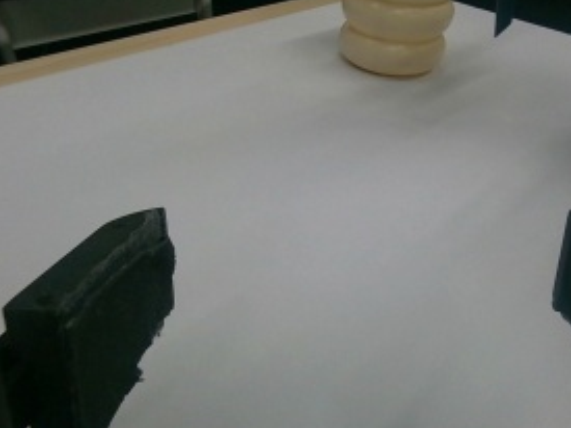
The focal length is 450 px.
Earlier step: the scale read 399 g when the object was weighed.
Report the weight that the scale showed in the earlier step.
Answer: 399 g
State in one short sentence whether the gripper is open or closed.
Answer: The gripper is open.
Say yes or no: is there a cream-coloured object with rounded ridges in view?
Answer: Yes, there is.
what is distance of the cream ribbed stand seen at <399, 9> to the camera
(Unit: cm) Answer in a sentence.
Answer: Along the camera's viewing axis, the cream ribbed stand seen at <399, 9> is 36.7 centimeters out.
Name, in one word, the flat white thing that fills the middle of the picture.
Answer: Surface
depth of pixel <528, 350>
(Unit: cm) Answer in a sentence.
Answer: The camera sees pixel <528, 350> at a depth of 19.9 centimeters.
